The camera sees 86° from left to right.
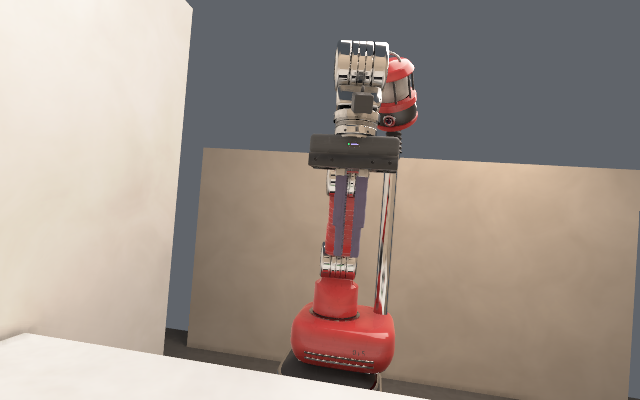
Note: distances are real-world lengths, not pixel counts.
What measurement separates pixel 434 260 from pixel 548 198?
2.845 feet

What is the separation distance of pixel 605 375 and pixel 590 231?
0.941 meters

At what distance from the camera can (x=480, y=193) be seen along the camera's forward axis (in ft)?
7.920

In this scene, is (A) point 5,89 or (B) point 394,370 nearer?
(A) point 5,89

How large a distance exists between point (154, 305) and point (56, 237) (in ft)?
2.229

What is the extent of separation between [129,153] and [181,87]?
0.518 metres

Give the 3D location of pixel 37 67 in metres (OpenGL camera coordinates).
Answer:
(-0.861, 0.404, -1.049)

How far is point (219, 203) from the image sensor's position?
107.79 inches

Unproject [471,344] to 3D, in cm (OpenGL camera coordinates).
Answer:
(105.4, -100.5, -239.3)

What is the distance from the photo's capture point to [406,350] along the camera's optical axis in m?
2.465

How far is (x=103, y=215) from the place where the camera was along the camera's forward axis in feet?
4.407

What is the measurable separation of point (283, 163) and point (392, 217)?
1.567 m

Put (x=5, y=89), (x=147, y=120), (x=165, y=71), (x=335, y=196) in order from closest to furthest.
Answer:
(x=335, y=196) → (x=5, y=89) → (x=147, y=120) → (x=165, y=71)

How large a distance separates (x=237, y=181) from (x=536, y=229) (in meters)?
2.188

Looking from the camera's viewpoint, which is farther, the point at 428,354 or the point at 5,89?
the point at 428,354

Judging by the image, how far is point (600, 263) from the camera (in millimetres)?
2276

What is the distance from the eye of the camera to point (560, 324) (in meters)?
2.304

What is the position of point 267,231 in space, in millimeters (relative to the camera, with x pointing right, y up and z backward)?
(-407, -244, -2665)

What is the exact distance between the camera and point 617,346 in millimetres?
2245

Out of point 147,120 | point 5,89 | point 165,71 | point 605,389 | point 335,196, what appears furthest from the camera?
point 605,389

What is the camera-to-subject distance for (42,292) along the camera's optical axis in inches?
44.03

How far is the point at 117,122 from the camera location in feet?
4.523

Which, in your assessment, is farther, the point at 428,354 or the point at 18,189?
the point at 428,354
